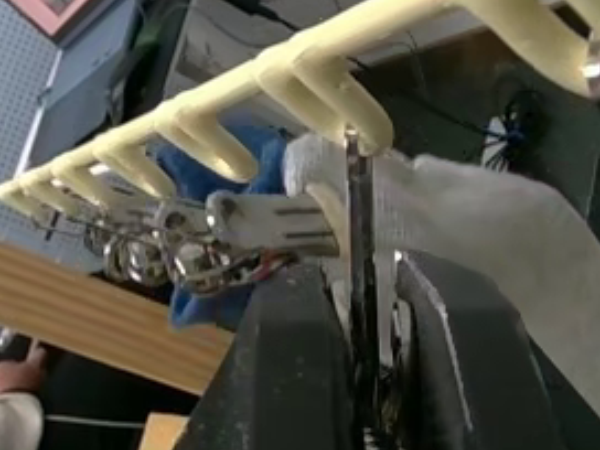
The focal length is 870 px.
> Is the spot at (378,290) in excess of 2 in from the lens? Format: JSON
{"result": true}
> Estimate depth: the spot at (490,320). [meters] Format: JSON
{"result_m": 0.08}
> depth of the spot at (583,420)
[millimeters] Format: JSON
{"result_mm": 71}
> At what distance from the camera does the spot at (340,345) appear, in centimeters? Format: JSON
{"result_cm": 8}
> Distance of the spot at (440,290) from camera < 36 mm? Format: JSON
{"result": false}
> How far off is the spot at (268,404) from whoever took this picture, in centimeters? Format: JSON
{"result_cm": 7}
